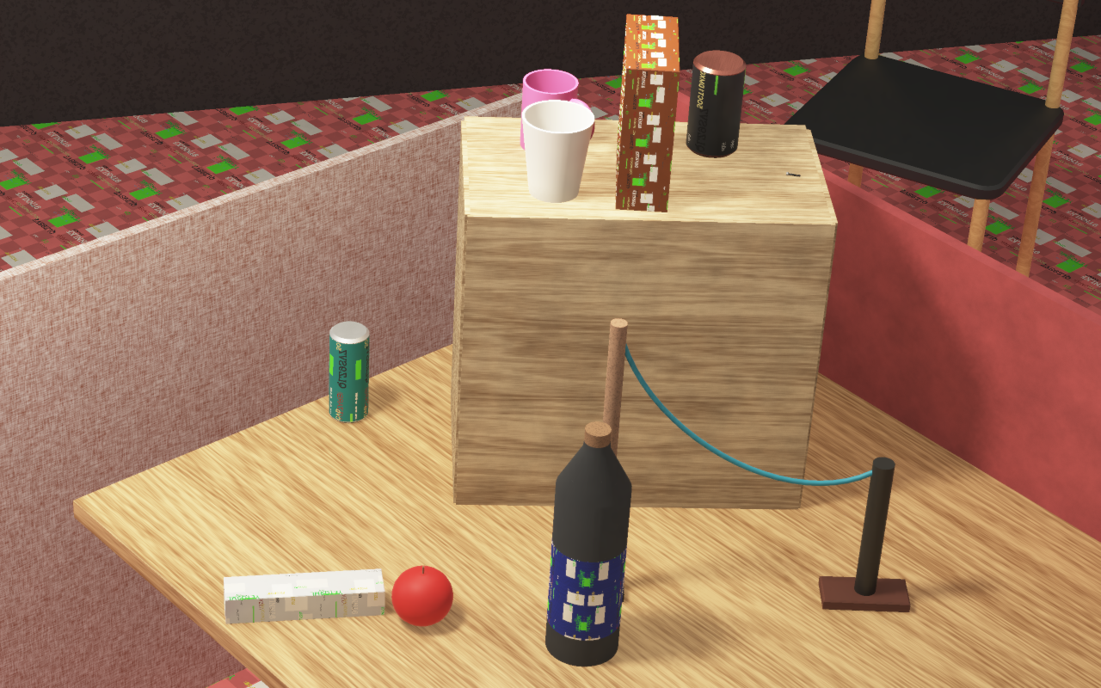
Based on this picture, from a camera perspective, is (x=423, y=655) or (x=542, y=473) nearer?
(x=423, y=655)

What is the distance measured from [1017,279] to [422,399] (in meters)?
0.82

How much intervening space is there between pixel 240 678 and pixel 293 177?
0.87 meters

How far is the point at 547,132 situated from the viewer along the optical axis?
295.6 centimetres

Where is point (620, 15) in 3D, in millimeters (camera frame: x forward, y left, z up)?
(5804, -164, 767)

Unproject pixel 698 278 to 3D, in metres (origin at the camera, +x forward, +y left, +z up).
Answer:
(3.043, -0.181, 0.080)

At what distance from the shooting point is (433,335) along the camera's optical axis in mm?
3944

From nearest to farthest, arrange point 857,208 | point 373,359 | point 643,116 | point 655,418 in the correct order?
point 643,116
point 655,418
point 857,208
point 373,359

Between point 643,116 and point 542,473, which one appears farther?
point 542,473

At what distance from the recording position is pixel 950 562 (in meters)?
3.16

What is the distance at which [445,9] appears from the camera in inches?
223.08

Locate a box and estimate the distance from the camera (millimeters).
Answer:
(647, 113), 2943 millimeters

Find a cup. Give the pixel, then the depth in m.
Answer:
(556, 148), 2.968 m

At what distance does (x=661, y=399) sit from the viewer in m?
3.14

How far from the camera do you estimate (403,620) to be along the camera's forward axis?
2981mm

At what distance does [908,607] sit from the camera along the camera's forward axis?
306.1 centimetres

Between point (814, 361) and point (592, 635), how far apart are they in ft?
1.54

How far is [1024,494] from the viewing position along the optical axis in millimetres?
3290

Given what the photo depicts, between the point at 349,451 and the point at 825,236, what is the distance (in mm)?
714
